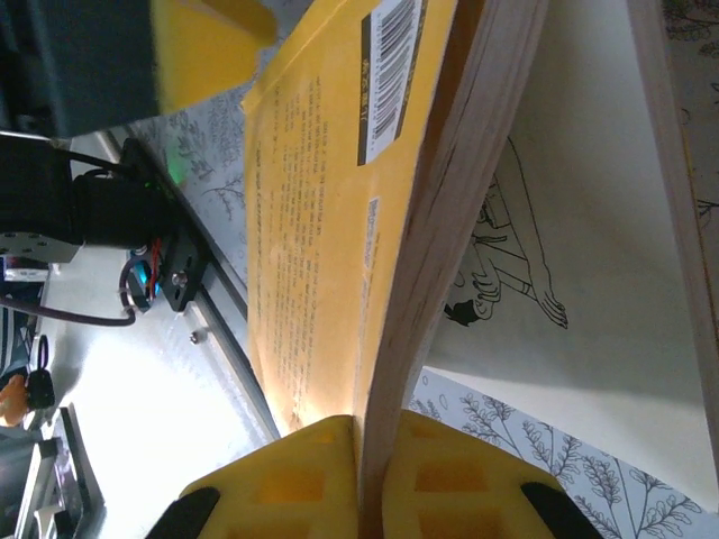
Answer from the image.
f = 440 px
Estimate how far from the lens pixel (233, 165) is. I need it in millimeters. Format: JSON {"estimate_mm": 325}
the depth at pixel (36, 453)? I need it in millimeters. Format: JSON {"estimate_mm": 627}
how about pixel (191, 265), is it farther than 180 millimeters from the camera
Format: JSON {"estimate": true}
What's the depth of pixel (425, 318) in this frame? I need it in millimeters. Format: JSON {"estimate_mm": 77}
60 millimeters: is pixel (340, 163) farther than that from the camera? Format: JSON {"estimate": true}
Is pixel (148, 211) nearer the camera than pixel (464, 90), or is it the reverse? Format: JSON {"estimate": "pixel (464, 90)"}
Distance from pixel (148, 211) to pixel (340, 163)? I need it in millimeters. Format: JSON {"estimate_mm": 314}
